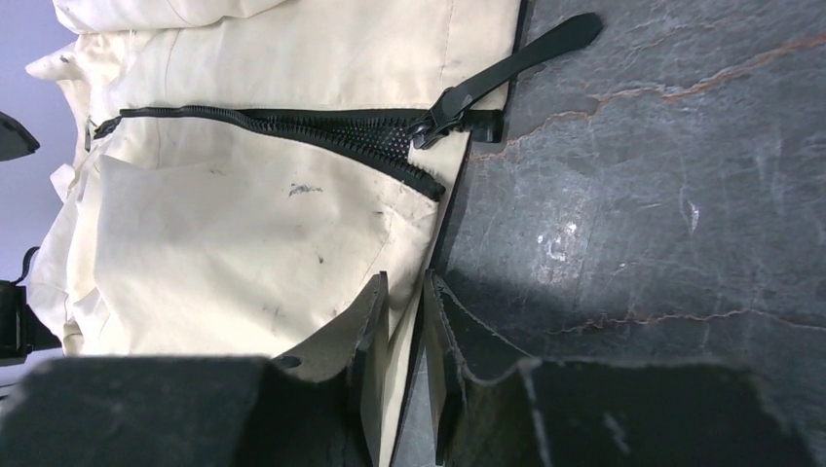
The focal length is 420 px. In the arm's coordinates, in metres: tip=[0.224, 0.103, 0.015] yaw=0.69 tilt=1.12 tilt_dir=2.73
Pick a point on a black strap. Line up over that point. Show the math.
Black strap: at (572, 36)
Where the gripper would land: (406, 282)
Gap right in the image ≈ 0.058 m
Gap up in the image ≈ 0.072 m
Image right, in the arm's axes = (cos(yaw), sin(yaw)) = (cos(0.69), sin(0.69)) = (0.771, 0.637)
Image up, in the arm's axes = (-sin(yaw), cos(yaw)) = (-0.637, 0.771)
Move = gap right · image right + gap up · image up = 0.058 · (0.771, 0.637) + 0.072 · (-0.637, 0.771) = (-0.001, 0.092) m
Goal = tip + move = (0.224, 0.103) + (-0.001, 0.092) = (0.223, 0.195) m
Length of the move = √((-0.001)² + 0.092²) = 0.092 m
Lined up already (within 0.02 m)? 0.092 ≥ 0.02, so no
